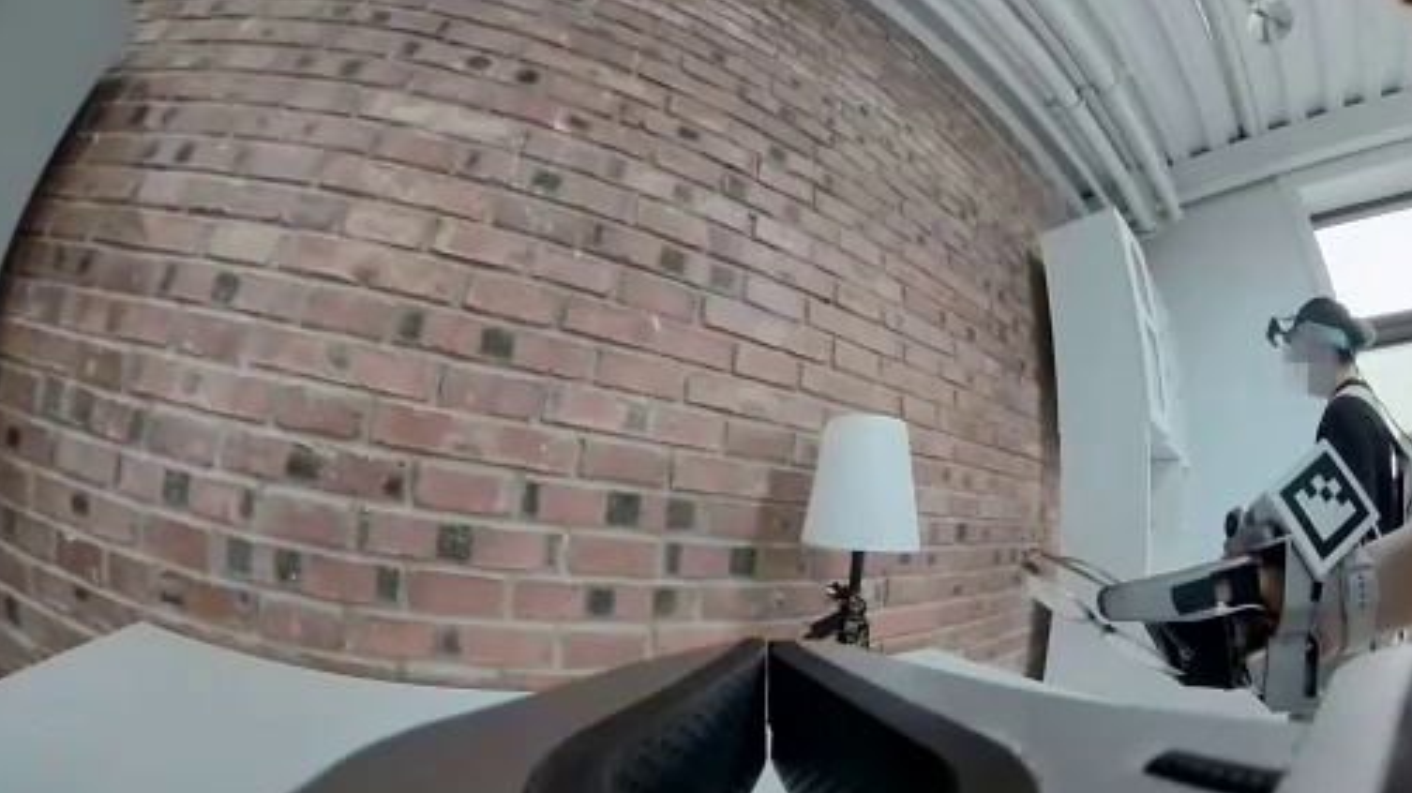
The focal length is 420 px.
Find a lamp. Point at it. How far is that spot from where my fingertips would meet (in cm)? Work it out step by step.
Where the fingertips would meet: pixel (785, 633), depth: about 11.0 cm
Lamp: pixel (859, 507), depth: about 49.9 cm
Ahead = object depth - fingertip depth = 49.9 - 11.0 = 38.9 cm
Right of the fingertips: about 11.6 cm
Down from the fingertips: about 3.0 cm
Total distance = sqrt(ahead^2 + right^2 + down^2) = sqrt(38.9^2 + 11.6^2 + 3.0^2) = 40.7 cm
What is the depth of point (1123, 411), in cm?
88.9
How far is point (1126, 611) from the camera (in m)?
0.215
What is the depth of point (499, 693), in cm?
39.6
